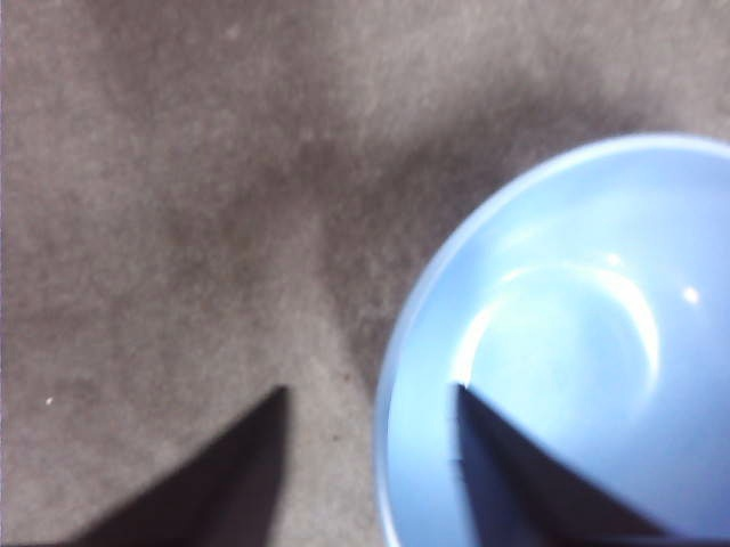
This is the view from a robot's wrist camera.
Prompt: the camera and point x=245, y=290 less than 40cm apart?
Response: Yes.

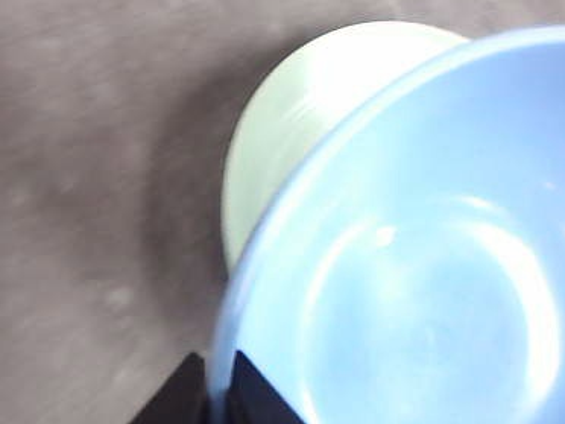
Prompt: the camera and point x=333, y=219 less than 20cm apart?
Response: Yes.

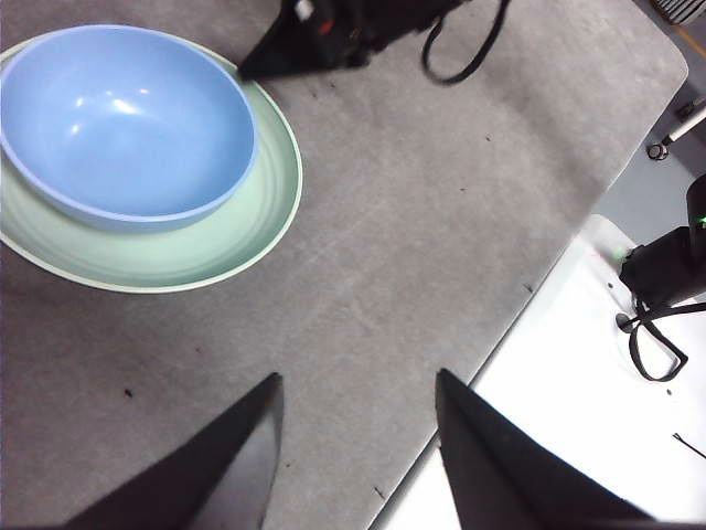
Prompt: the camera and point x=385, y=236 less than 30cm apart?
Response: No.

